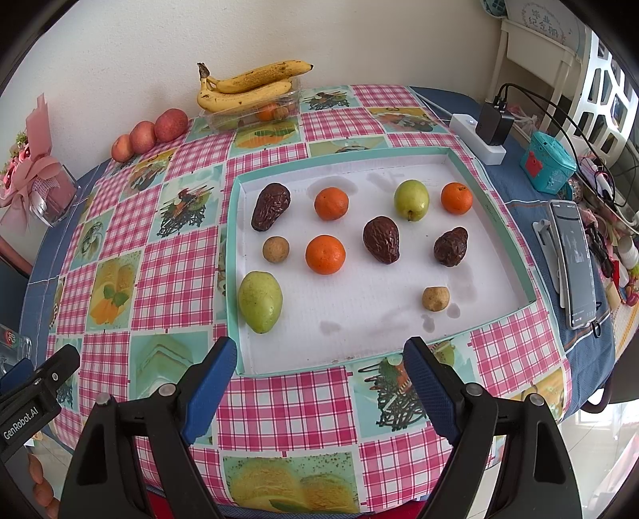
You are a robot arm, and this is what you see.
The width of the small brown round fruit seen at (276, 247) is 2.6 centimeters.
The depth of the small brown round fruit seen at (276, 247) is 22.9 centimeters.
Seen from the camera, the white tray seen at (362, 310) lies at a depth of 21.8 centimeters.
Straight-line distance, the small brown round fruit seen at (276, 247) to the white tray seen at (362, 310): 10.0 centimeters.
